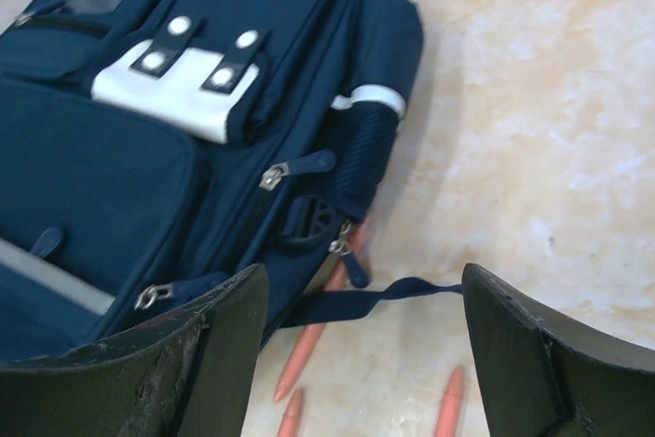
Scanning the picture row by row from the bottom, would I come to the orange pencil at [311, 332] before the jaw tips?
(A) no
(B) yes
(B) yes

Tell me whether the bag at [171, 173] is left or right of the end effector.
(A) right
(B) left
(B) left

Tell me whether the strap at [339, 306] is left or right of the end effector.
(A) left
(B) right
(A) left

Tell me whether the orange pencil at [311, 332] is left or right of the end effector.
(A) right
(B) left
(B) left

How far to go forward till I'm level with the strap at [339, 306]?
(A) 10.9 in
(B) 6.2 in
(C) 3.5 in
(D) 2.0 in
(D) 2.0 in

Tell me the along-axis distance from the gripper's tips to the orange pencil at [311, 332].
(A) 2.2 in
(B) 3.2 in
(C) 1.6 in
(C) 1.6 in

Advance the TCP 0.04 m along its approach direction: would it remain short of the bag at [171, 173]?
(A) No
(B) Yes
(B) Yes

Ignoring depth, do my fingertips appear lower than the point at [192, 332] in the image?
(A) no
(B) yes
(A) no

